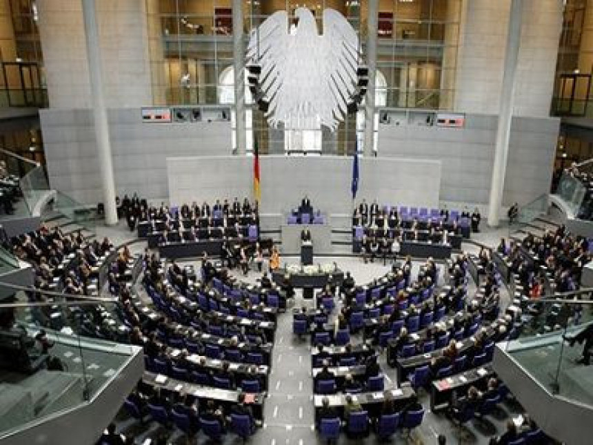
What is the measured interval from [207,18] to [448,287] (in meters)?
21.1

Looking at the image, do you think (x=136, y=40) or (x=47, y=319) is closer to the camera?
(x=47, y=319)

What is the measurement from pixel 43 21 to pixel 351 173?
18632 mm

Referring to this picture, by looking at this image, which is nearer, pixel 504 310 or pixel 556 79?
pixel 504 310

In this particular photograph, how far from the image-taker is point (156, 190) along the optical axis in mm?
31250

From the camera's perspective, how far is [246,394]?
13.1 m

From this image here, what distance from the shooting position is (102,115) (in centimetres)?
2719

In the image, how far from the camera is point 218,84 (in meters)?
31.4

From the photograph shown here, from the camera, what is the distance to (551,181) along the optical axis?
29.3 m

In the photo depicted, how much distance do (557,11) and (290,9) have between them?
1478cm

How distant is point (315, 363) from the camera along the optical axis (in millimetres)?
14656

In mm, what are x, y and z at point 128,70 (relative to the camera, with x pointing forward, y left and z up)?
(30094, 9641, 8710)

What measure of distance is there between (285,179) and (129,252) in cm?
956

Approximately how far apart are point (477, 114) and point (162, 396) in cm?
2374

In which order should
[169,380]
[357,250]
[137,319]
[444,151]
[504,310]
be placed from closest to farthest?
[169,380] < [137,319] < [504,310] < [357,250] < [444,151]

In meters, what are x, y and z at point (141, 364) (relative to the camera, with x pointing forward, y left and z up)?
(10.27, 3.05, -2.78)

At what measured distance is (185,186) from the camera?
28969mm

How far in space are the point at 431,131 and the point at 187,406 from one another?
22.9 metres

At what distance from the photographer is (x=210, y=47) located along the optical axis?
31.1 metres

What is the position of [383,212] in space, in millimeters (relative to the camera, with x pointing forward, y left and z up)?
(26812, -4462, 494)

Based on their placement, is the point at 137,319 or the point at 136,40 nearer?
the point at 137,319

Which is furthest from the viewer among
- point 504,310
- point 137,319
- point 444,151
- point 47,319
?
point 444,151

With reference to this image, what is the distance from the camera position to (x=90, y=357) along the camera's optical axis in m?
8.77
